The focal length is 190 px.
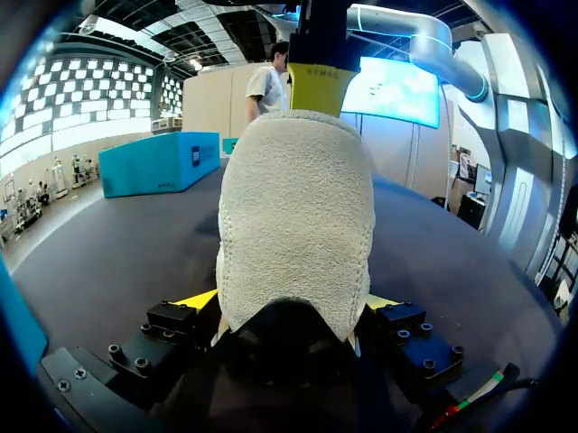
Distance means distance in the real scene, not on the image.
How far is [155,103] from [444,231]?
20.463 feet

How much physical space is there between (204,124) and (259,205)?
2.690 m

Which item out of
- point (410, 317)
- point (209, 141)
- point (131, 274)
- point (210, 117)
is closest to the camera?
point (410, 317)

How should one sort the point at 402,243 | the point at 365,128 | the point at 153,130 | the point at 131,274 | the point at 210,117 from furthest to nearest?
1. the point at 153,130
2. the point at 210,117
3. the point at 365,128
4. the point at 402,243
5. the point at 131,274

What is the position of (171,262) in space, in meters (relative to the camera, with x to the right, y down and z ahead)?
(-0.123, 0.043, 0.172)

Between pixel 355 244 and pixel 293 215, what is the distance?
0.027m

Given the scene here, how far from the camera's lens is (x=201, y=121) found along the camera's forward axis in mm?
2140

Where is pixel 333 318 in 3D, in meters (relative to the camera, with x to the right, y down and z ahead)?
(0.019, 0.041, 0.070)

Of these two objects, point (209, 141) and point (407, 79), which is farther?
point (407, 79)

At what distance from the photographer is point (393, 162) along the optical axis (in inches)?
82.28

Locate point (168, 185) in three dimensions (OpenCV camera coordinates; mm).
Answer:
(-278, -84, 381)

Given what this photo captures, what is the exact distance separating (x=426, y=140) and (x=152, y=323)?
114.54 inches

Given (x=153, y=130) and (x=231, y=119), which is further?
(x=153, y=130)

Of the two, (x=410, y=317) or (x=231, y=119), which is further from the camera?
(x=231, y=119)

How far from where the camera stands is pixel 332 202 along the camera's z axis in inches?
2.65

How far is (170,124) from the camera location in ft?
10.686

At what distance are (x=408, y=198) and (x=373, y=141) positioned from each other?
77.93 inches

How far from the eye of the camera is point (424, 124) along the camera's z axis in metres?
1.284

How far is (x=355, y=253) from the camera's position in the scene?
2.77 inches

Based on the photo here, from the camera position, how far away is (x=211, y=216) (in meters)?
0.282

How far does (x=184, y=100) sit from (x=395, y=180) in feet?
10.189

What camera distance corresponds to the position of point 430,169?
206.6 centimetres

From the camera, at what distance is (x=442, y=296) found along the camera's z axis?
0.128m
